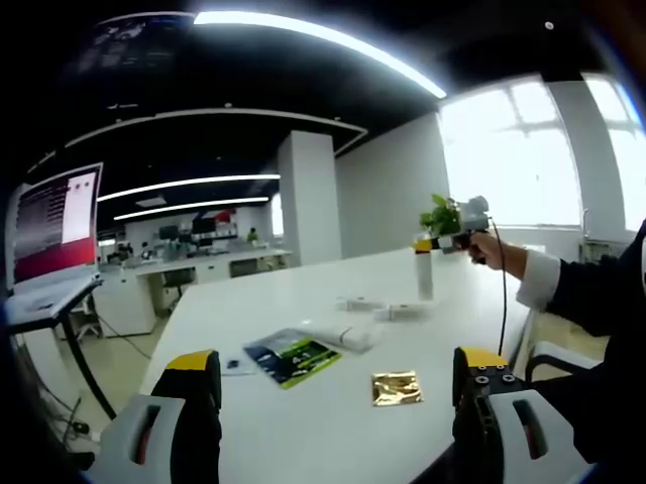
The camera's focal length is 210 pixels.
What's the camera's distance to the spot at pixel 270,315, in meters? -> 0.535 m
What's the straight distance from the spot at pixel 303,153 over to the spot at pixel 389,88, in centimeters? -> 164.4 cm
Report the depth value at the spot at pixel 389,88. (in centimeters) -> 207.2 cm
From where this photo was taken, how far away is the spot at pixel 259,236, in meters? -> 5.316 m
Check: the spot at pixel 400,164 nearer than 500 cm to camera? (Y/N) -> Y
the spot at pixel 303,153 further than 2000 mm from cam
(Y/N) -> Y
